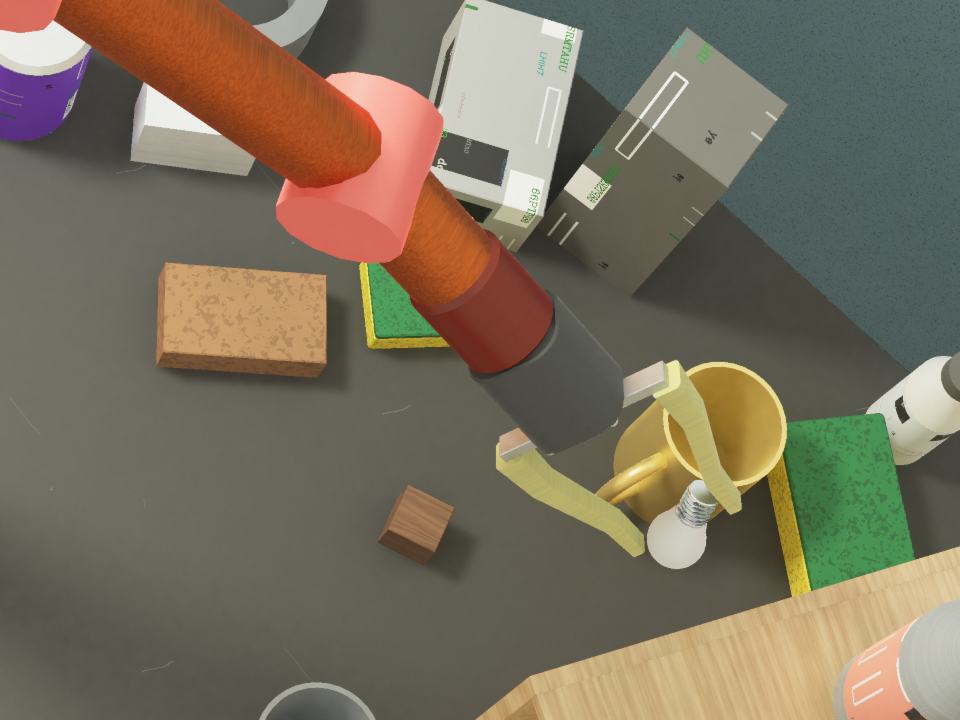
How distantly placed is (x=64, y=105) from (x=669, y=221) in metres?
0.368

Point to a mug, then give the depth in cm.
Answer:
(735, 432), 188.7 cm

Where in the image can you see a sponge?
(838,502)

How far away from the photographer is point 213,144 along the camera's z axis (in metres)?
1.847

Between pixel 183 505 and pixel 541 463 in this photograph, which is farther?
pixel 183 505

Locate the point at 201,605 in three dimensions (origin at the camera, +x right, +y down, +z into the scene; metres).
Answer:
(-0.164, 0.144, 1.801)

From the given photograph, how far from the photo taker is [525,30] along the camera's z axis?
1.898m

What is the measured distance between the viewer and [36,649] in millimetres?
1768

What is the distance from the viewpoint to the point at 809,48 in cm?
230.6

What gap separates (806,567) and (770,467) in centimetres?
9.1

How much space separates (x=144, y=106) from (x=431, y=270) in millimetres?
541

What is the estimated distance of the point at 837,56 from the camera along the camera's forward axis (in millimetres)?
2289

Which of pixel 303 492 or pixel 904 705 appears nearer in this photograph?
pixel 904 705

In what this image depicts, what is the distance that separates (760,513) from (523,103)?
295mm

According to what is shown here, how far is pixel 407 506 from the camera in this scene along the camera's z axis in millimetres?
1819

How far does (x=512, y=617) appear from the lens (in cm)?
184.7

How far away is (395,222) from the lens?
1298 mm

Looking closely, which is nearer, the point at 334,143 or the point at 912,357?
the point at 334,143

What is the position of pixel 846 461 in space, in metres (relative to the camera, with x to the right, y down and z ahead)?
(0.227, 0.063, 1.893)
